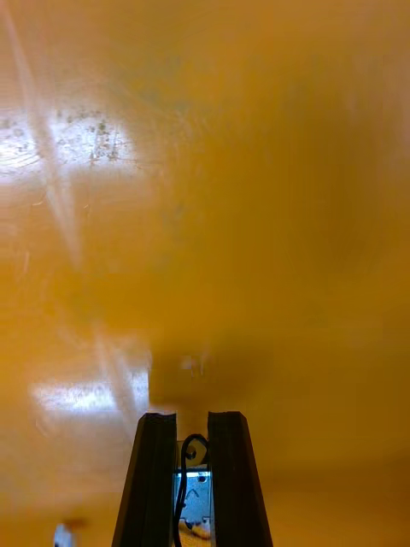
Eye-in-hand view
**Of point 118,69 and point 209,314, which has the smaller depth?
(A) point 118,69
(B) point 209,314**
(A) point 118,69

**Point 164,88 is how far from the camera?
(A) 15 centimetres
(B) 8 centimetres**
(B) 8 centimetres

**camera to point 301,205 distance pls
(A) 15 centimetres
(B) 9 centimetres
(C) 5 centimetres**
(B) 9 centimetres

